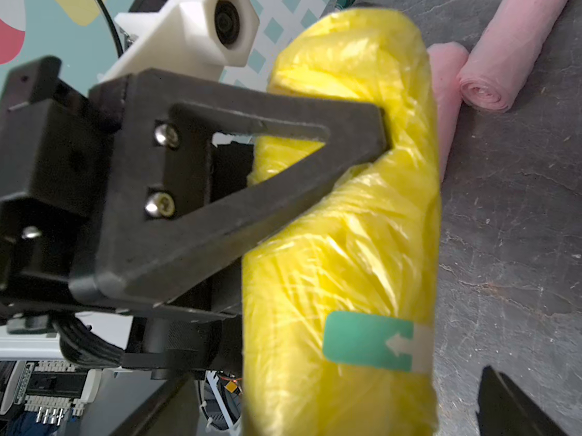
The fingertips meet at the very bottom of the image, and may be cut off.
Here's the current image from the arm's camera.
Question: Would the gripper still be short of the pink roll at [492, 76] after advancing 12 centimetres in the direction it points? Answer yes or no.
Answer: yes

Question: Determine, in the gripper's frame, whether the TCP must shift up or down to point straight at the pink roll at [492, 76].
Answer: It's up in the gripper's frame.

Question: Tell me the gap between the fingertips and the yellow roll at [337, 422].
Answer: Close to 2.3 centimetres.

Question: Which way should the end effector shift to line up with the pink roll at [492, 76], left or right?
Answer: Right, I think.

